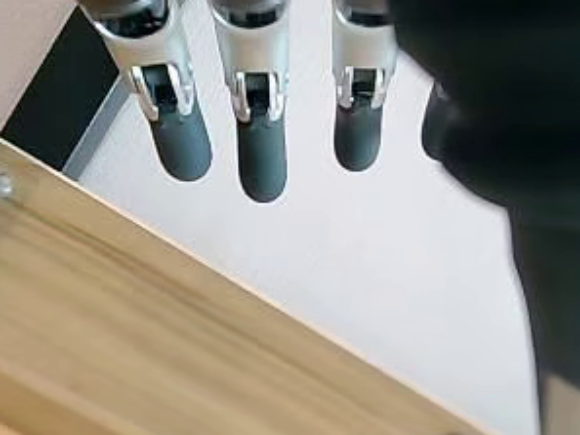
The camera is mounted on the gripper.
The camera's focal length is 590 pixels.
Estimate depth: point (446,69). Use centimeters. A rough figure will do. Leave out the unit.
6

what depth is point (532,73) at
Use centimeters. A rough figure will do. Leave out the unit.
5

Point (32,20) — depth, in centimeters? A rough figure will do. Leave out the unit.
17

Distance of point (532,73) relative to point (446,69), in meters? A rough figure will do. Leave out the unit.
0.01

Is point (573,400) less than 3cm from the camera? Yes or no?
No

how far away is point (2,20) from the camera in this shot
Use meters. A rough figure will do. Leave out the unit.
0.17

